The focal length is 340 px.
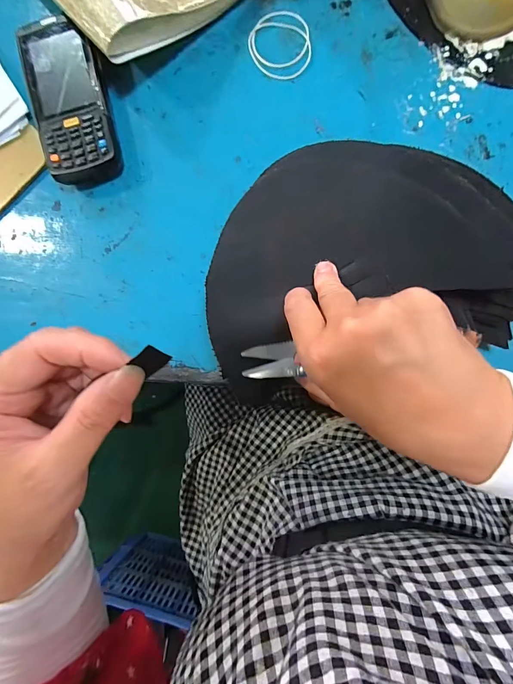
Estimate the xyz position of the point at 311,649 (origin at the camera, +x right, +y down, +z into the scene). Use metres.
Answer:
(0.024, 0.133, 0.147)

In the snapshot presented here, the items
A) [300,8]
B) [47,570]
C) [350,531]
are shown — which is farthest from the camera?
[300,8]

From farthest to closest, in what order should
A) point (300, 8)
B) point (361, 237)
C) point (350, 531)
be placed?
point (300, 8) → point (350, 531) → point (361, 237)

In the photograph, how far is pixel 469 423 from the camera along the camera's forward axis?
0.152 metres

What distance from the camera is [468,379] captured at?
0.154 metres

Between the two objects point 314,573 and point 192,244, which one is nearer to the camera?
point 314,573

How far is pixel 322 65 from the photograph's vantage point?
305 mm

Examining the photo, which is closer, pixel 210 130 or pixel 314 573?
pixel 314 573

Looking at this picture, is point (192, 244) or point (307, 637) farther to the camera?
point (192, 244)

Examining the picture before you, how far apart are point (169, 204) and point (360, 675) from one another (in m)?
0.344

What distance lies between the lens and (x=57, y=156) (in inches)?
11.84

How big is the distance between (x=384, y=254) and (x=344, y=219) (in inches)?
1.47

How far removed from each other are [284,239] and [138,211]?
16.2 centimetres

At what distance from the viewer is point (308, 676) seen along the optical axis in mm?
136

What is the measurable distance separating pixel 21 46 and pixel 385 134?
0.337 metres

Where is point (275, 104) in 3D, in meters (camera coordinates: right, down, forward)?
(0.017, -0.218, 0.311)

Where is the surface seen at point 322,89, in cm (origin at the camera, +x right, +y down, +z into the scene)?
(6.0, -22.8, 30.5)

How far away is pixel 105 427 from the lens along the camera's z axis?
0.478 ft

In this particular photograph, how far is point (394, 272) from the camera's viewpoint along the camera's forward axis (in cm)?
23.3

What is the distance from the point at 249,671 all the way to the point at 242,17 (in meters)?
0.481

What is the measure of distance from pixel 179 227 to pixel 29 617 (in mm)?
297

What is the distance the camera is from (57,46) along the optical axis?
30.4 centimetres

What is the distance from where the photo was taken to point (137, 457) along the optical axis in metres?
1.066
